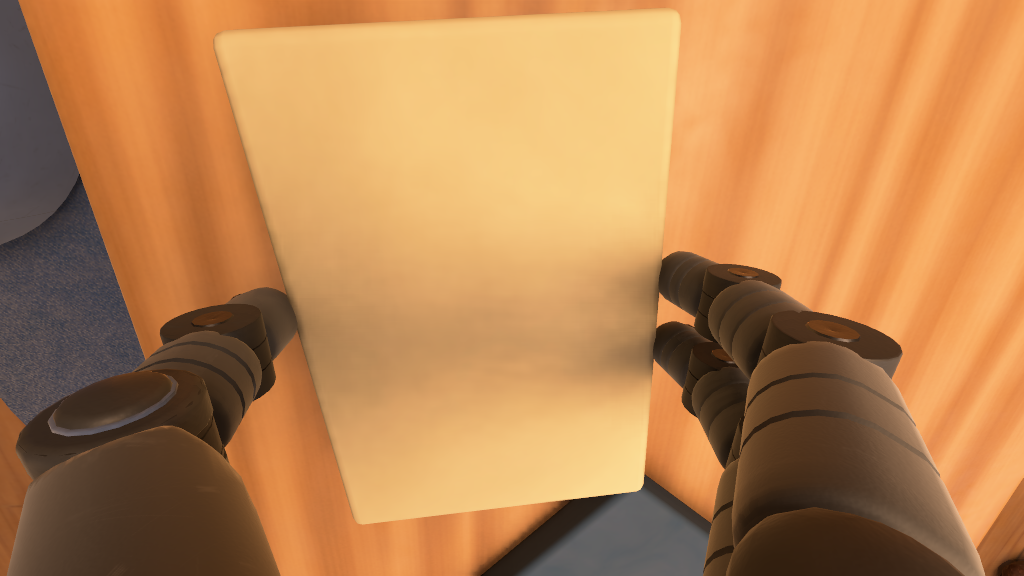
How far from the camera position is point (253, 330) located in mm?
115

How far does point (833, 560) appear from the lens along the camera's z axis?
39mm

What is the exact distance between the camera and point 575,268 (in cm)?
14.5

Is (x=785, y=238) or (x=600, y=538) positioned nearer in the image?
(x=785, y=238)

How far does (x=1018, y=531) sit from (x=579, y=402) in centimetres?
174.9

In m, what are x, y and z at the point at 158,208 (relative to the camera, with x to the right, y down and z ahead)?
(-0.159, -0.036, 0.177)

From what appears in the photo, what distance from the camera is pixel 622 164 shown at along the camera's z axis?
0.435ft

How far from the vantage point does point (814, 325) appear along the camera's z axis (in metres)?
0.088

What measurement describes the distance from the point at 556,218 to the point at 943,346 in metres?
0.280

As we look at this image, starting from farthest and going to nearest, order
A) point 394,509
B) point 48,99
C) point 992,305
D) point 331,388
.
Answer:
point 48,99
point 992,305
point 394,509
point 331,388

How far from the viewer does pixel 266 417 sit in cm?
22.1

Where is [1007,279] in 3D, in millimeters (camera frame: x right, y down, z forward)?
(289, -5, 230)

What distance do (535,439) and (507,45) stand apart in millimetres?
150

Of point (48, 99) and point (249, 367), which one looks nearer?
point (249, 367)

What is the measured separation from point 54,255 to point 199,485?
0.848m

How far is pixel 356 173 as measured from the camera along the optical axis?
0.127 meters

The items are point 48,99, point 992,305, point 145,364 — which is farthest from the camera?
point 48,99

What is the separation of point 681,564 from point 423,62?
321 millimetres

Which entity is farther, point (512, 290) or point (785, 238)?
point (785, 238)

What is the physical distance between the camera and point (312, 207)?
0.424 feet

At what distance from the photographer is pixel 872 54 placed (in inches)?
7.04

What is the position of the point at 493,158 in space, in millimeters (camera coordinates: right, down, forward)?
(-6, -42, 128)

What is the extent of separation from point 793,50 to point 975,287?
0.616 feet
